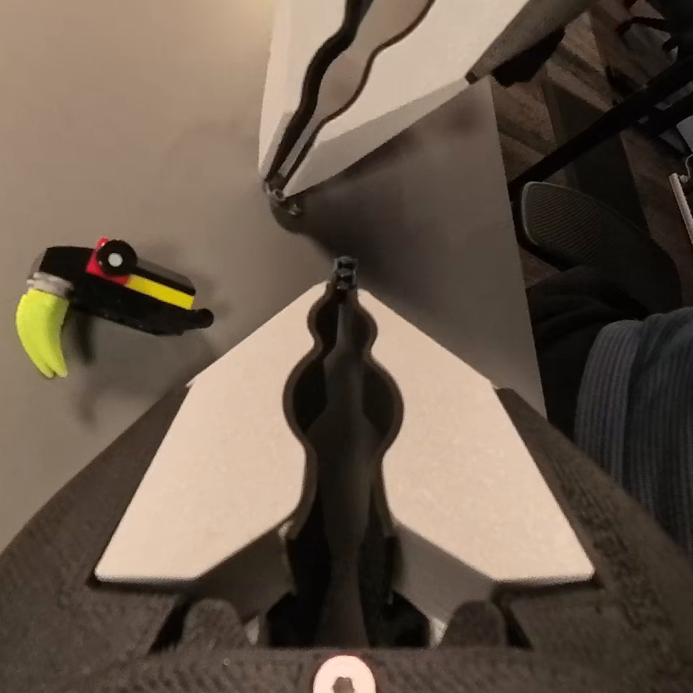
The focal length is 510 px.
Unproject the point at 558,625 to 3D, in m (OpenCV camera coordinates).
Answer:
(0.025, 0.033, 0.060)

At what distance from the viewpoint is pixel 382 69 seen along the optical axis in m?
0.14

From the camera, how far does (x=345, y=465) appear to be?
0.501ft

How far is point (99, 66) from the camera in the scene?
0.488ft

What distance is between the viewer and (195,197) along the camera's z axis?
0.15 m

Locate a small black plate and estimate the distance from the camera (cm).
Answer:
[345,269], 15.4 cm

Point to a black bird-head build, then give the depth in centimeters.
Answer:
(120,294), 11.3 centimeters

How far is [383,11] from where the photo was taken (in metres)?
0.24

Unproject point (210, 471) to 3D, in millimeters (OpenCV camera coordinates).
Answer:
(-21, 19, 79)

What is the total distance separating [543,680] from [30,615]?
57mm

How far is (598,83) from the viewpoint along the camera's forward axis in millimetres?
2160

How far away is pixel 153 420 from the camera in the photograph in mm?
88

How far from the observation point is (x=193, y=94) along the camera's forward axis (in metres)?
0.17
